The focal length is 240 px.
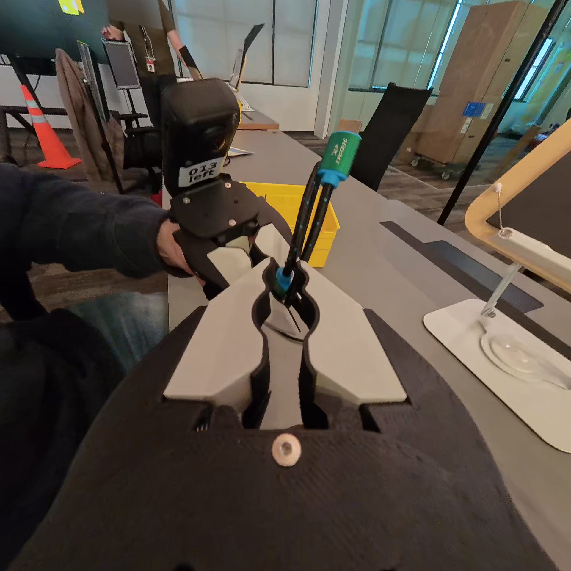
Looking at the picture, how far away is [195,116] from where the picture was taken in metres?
0.14

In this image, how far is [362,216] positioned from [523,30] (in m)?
3.71

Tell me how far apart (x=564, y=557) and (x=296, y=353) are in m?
0.31

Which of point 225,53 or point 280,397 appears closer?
point 280,397

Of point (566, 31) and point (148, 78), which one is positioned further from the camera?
point (566, 31)

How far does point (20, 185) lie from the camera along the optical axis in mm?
274

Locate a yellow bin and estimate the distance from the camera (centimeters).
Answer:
[322,249], 48.2 centimeters

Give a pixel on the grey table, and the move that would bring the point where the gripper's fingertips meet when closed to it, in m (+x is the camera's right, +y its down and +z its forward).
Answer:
[386,278], offset (0.215, -0.001, 0.359)

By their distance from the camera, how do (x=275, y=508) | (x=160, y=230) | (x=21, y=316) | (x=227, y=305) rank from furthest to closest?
(x=21, y=316) → (x=160, y=230) → (x=227, y=305) → (x=275, y=508)

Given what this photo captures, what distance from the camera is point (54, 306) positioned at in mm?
1250

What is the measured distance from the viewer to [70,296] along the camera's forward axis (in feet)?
4.30

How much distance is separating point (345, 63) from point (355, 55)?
18.42 inches

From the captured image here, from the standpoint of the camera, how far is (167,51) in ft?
7.27

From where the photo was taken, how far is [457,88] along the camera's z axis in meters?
2.91

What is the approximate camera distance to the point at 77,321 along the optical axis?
0.36m

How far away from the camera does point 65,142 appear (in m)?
3.35

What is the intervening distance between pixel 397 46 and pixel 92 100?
564.0 cm

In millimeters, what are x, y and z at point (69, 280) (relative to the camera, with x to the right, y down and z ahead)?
(-1260, -27, 1395)

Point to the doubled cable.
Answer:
(304, 222)

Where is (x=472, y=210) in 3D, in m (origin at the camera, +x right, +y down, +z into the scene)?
(0.280, -0.113, 0.359)
